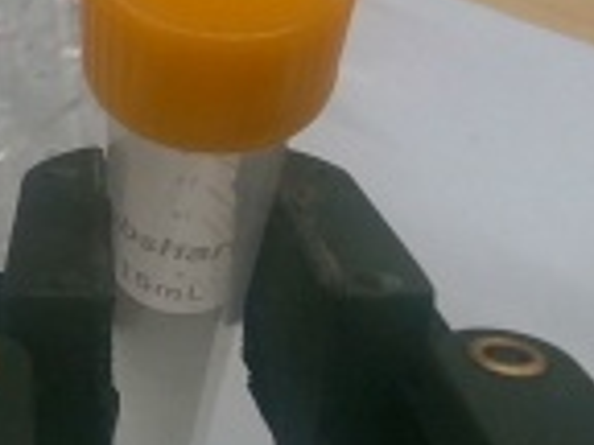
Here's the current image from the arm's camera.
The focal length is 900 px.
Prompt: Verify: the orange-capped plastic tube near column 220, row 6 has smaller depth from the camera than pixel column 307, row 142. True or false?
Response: True.

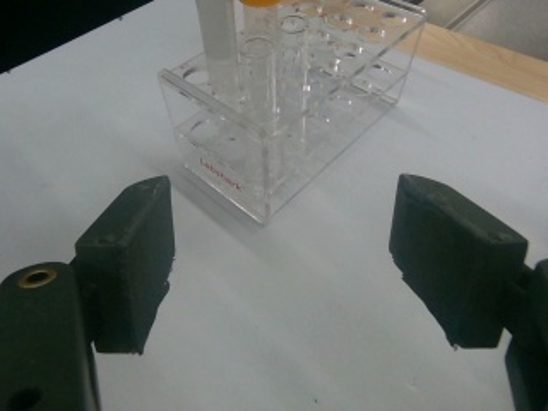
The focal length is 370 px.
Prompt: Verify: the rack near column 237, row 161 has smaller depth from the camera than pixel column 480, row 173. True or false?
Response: True.

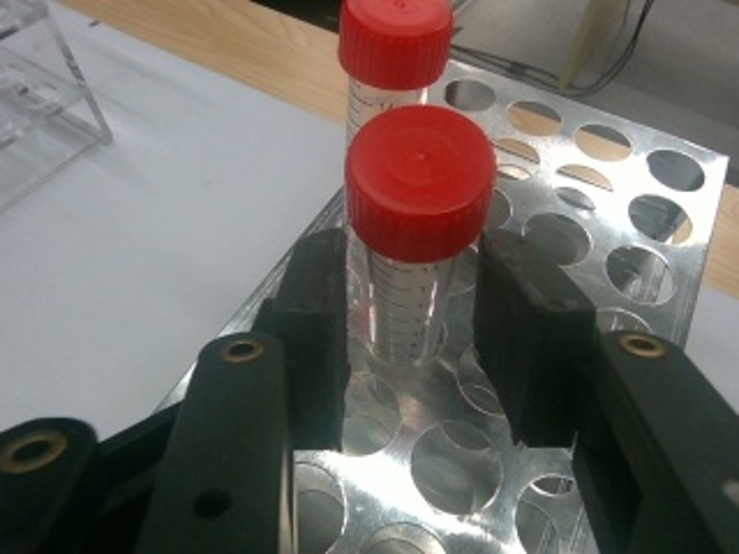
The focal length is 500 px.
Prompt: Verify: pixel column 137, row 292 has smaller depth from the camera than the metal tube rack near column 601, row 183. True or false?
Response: False.

